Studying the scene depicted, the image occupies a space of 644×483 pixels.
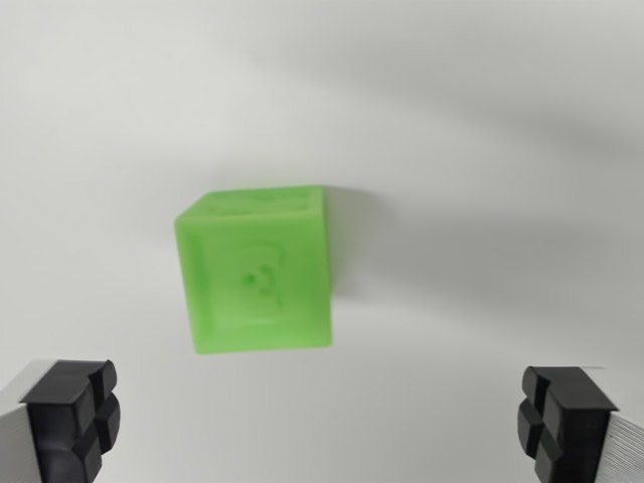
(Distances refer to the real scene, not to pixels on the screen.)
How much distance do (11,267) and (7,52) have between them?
0.10 metres

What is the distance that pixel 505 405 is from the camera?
26.3 centimetres

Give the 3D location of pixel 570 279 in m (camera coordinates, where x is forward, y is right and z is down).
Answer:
(0.244, 0.114, 0.017)

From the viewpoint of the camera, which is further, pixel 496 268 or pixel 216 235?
pixel 496 268

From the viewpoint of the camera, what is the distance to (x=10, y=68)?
0.726 ft

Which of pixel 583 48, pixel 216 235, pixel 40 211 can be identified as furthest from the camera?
pixel 40 211

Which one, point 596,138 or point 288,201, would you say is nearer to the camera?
point 288,201

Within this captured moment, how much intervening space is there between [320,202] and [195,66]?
8.3 centimetres

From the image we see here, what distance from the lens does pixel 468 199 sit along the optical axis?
0.768 ft

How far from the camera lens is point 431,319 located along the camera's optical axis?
0.25 meters

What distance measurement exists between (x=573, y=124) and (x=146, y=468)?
0.28m

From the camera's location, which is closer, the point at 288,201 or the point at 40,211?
the point at 288,201

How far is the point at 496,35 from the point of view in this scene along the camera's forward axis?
21.5cm

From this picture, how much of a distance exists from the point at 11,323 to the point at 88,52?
0.14m

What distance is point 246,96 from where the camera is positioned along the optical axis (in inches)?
8.78

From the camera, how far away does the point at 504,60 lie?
21.8 cm

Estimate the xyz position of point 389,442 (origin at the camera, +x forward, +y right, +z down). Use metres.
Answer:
(0.270, 0.032, 0.105)

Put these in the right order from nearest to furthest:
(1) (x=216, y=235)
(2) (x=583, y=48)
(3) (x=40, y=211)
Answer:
(1) (x=216, y=235)
(2) (x=583, y=48)
(3) (x=40, y=211)

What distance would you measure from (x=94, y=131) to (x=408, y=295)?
0.533 feet

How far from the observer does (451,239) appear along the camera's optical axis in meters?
0.24

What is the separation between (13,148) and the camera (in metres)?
0.23

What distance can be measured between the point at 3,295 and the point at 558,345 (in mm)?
274

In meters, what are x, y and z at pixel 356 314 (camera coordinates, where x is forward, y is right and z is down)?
(0.251, 0.013, 0.035)
